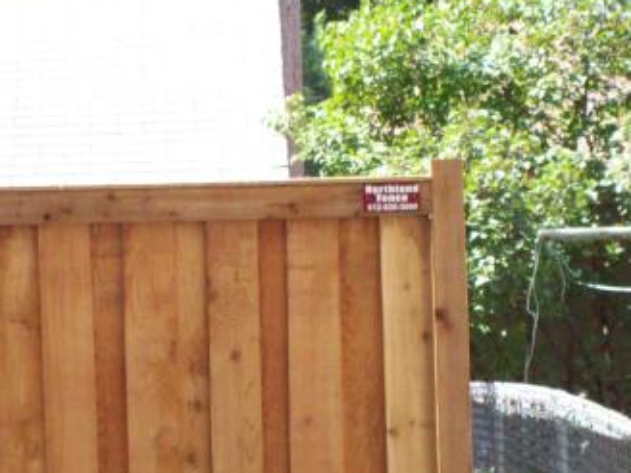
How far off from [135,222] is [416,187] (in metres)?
0.86

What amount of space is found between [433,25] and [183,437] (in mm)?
6790

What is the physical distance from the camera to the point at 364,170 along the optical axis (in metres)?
11.8

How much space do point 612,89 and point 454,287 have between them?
727 cm

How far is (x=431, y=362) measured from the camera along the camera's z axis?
20.4 ft

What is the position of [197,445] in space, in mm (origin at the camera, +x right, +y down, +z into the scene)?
(-363, 643, 6206)

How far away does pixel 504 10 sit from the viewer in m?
13.0

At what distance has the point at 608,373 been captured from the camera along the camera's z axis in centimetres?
1360

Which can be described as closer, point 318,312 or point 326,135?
point 318,312

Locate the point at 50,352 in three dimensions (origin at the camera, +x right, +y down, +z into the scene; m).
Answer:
(-0.81, 0.36, 6.18)

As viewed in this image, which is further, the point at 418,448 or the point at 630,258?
the point at 630,258

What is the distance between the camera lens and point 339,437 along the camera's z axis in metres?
6.21

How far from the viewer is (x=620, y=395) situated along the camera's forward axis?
44.8ft

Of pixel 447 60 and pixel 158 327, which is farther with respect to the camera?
pixel 447 60

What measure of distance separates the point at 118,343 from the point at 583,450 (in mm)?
1987

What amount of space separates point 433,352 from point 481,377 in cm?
641

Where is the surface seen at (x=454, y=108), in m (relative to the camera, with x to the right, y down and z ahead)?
(0.84, -0.77, 12.45)

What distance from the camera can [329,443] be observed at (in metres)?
6.21

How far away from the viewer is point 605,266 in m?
13.3

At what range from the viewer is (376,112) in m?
12.5

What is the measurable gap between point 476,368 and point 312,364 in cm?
638
